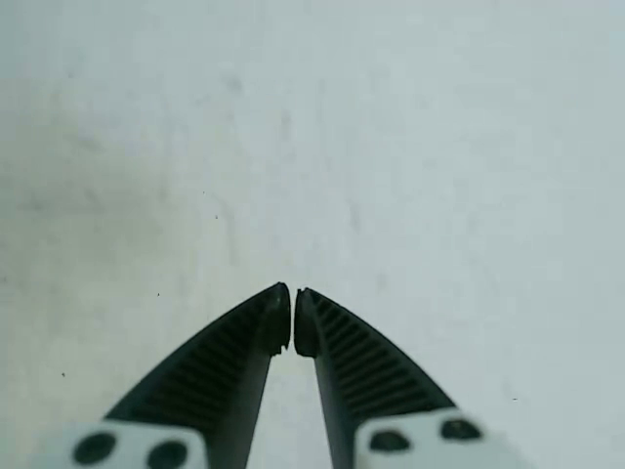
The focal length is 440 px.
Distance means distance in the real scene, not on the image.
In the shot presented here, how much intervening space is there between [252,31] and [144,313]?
159mm

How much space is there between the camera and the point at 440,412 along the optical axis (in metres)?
0.081

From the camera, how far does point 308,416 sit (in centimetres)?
23.9

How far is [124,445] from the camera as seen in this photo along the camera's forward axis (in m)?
0.072

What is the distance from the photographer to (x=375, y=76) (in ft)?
0.801

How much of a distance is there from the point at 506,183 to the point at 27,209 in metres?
0.256

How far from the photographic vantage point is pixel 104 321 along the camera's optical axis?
0.226m

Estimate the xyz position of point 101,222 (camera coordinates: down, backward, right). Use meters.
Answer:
(-0.006, -0.226, -0.113)

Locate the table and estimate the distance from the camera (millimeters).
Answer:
(469, 137), 250 millimeters

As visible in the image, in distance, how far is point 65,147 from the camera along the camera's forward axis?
225 millimetres

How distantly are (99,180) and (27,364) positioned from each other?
0.099m

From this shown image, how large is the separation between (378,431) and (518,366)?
207 millimetres

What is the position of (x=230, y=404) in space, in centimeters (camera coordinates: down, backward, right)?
(3.4, -8.8, -1.8)

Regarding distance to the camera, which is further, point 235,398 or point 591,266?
point 591,266

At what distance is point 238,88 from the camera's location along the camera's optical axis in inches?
9.27

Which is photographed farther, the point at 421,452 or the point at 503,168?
the point at 503,168

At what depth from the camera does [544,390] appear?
25.3 cm
